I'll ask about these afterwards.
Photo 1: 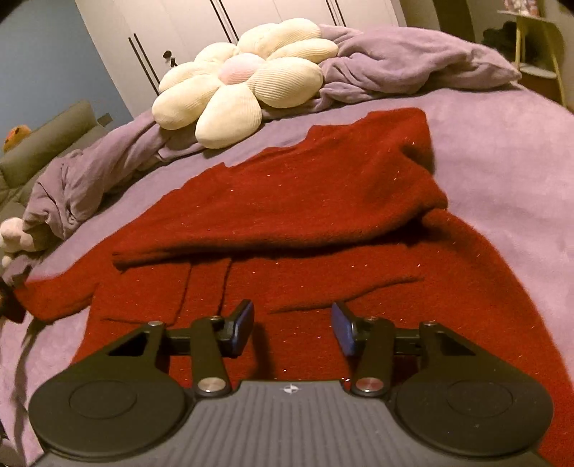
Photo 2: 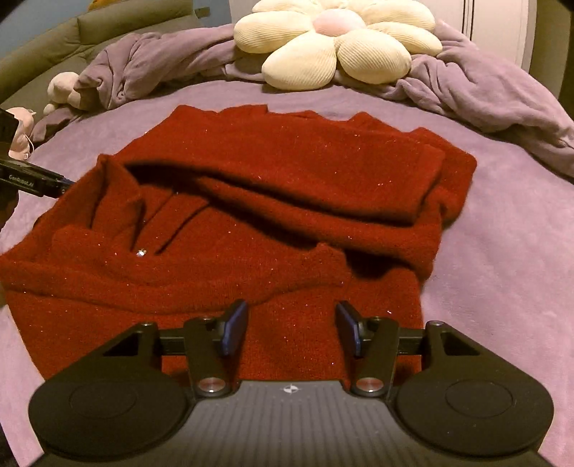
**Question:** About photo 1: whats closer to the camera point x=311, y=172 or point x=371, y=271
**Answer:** point x=371, y=271

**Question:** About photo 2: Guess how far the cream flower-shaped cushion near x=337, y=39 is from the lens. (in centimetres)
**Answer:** 48

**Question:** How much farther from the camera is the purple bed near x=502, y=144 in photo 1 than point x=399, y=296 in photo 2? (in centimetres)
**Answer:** 7

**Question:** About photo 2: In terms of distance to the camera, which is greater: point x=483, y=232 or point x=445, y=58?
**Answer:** point x=445, y=58

